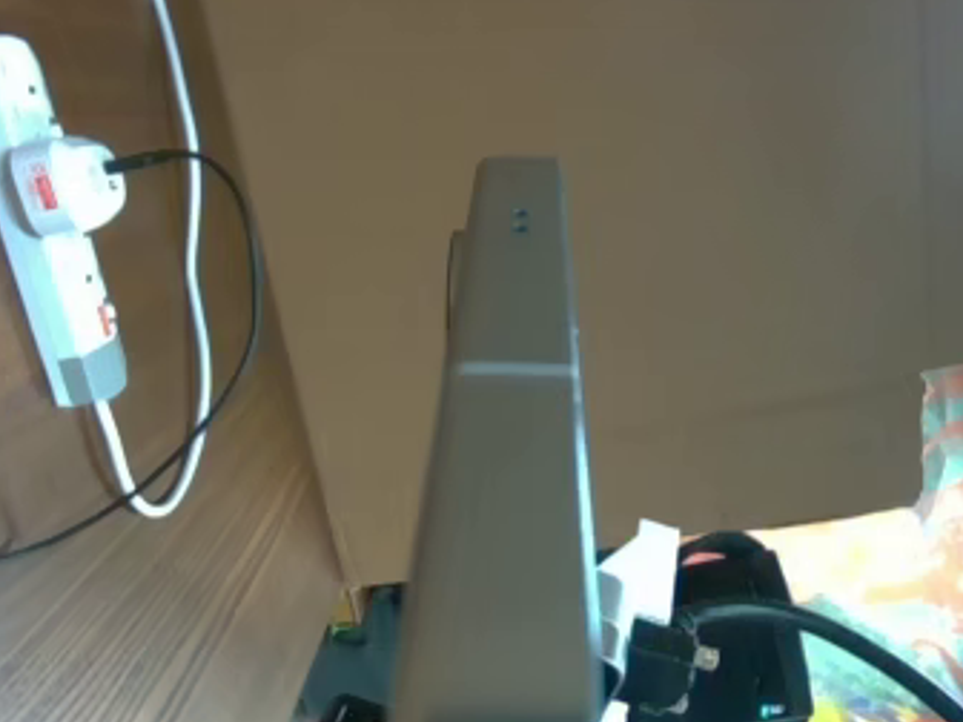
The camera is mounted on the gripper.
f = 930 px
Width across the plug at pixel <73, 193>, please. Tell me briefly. Measured across, the plug at pixel <73, 193> comes to 4.6 cm.
